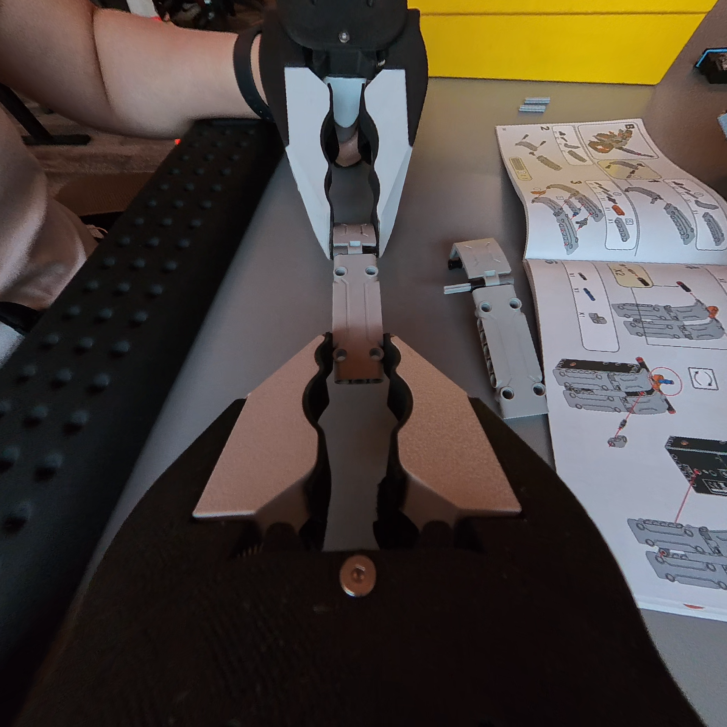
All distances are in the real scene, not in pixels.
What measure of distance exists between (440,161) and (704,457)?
10.79 inches

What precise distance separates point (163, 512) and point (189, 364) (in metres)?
0.147

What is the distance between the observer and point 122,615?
0.049m

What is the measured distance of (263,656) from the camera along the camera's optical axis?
0.138 ft

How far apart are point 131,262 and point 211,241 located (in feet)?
0.178

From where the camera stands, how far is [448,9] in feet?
0.974

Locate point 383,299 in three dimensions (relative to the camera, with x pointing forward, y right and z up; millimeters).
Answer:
(204, 13, 43)

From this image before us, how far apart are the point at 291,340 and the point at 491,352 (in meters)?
0.118

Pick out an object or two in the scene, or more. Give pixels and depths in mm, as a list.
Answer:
- yellow panel (551, 39): 293 mm

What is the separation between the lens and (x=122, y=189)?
0.445m

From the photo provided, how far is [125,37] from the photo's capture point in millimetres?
274

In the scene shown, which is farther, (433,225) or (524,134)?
(524,134)

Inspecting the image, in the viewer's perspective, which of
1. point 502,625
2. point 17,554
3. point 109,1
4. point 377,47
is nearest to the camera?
point 502,625

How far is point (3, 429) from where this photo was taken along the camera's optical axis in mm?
155

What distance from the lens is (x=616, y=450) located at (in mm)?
145

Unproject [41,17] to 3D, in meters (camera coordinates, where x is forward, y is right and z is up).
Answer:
(0.247, -0.260, 0.280)

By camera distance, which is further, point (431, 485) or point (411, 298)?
point (411, 298)

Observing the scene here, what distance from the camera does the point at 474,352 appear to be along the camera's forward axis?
7.06 inches
